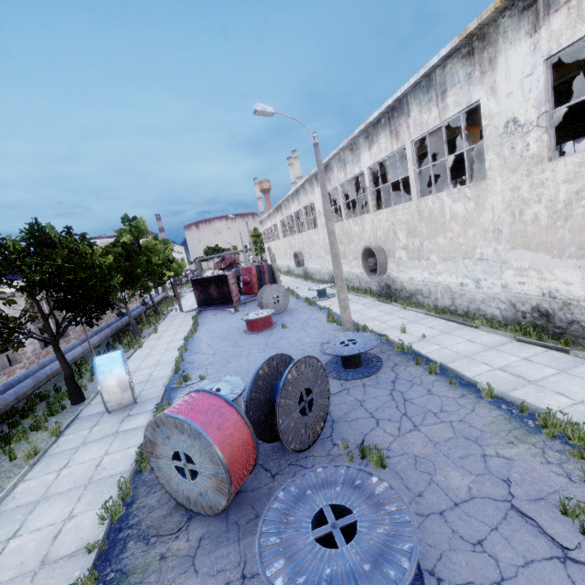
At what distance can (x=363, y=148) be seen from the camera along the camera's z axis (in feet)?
56.3

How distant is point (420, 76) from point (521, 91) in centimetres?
421

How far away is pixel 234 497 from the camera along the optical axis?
18.8ft

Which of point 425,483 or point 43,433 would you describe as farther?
point 43,433

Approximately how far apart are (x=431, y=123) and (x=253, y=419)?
42.4ft

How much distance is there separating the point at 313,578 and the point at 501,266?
1096cm

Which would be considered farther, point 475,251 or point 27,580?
point 475,251

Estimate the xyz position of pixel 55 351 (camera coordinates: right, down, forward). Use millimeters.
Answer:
(-9300, 2312, 11469)

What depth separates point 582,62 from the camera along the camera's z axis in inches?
366

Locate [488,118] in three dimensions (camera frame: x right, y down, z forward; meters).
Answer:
(6.47, -5.74, 9.65)

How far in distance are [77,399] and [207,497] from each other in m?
9.62

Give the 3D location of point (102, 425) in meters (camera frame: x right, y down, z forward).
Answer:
(-6.24, 4.37, 9.62)

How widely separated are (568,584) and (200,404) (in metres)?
5.57

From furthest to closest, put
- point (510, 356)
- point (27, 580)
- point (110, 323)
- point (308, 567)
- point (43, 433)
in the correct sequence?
point (110, 323)
point (43, 433)
point (510, 356)
point (27, 580)
point (308, 567)

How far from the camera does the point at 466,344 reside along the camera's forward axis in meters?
10.2

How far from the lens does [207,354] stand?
48.4 ft

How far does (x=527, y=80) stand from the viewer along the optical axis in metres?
8.32

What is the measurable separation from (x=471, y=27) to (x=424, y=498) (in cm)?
1284

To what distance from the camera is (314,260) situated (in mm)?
30859

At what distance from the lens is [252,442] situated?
5562mm

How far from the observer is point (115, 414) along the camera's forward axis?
33.6ft

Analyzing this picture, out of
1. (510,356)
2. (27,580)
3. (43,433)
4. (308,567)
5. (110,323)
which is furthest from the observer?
(110,323)

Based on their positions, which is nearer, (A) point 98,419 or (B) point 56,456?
(B) point 56,456
